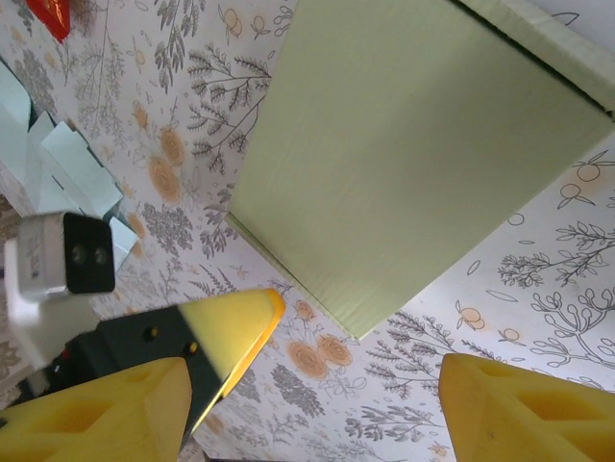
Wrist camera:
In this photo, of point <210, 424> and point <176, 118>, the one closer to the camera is point <176, 118>.
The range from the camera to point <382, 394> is 27.4cm.
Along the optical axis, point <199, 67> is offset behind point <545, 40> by 14.2cm.
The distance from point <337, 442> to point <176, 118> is 31.7cm.
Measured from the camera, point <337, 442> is 35.3cm away.
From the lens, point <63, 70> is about 33.7cm away.
